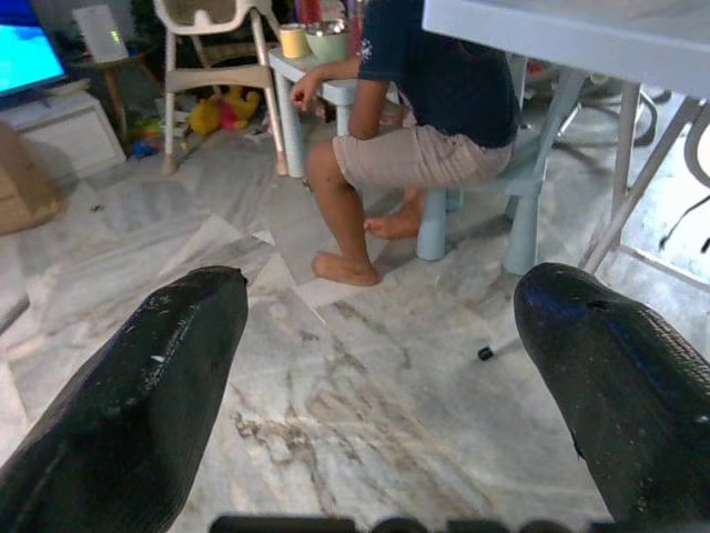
Prompt: Depth estimate for pixel (599, 254), please. Measure in m. No need to be exact. Number only.
Response: 0.92

Prompt: Say the depth of pixel (294, 329). Measure in m. No need to be exact. Number only.
Response: 1.15

Prompt: What's the as-the-crow-flies distance from the pale blue stool at (525, 228) to pixel (518, 151)? Measure in m. No need to be exact. Number only.
Response: 0.20

